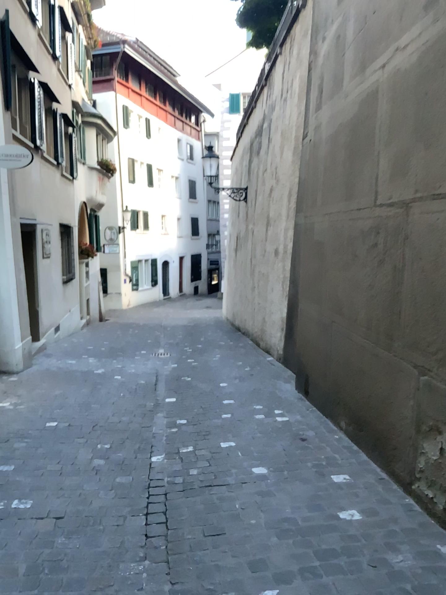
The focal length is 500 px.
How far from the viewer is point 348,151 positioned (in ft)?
12.5

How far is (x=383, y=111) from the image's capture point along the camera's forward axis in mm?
3139

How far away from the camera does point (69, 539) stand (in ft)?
7.69

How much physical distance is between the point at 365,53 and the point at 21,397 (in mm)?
4133

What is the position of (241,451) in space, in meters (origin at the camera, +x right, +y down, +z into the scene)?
(0.14, 1.12, 3.48)

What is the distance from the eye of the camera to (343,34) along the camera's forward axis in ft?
13.2

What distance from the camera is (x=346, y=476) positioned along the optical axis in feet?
9.79

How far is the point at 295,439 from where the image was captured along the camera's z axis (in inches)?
145

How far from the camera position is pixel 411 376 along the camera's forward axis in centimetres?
273

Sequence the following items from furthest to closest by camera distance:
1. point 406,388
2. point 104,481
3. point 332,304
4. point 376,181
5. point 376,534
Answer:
point 332,304, point 376,181, point 104,481, point 406,388, point 376,534

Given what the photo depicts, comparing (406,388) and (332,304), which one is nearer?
(406,388)

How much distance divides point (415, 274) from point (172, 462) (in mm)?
1955

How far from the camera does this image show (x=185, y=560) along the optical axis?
7.14 ft

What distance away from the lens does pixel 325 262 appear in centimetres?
433

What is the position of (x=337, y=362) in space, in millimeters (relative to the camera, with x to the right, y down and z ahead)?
(931, 581, 4020)

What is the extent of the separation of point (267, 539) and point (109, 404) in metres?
2.68

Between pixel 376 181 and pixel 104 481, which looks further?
pixel 376 181

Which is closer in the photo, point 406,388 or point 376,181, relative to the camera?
point 406,388

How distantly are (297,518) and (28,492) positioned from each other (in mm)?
1509

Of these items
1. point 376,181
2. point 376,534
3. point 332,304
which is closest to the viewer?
point 376,534

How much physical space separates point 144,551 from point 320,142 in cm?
361

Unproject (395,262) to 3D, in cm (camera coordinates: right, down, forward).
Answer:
(104, -17, 297)

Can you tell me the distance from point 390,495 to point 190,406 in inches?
90.2
